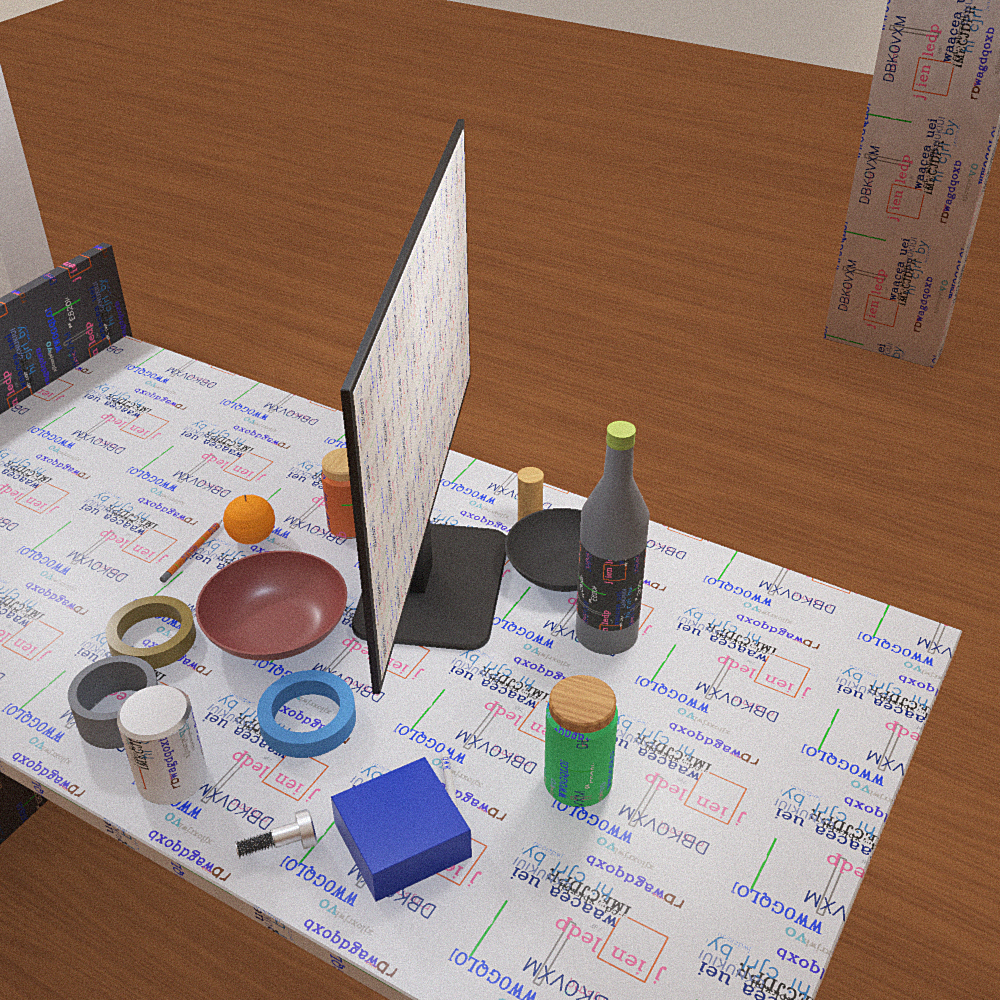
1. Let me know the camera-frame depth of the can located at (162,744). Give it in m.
1.19 metres
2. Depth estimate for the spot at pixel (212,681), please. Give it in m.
1.38 metres
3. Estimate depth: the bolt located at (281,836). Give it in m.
1.19 metres
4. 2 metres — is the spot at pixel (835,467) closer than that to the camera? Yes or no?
No
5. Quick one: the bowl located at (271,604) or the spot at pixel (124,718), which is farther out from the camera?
The bowl located at (271,604)
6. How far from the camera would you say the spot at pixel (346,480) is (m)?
1.52 metres
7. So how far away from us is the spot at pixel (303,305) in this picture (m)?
3.62 metres
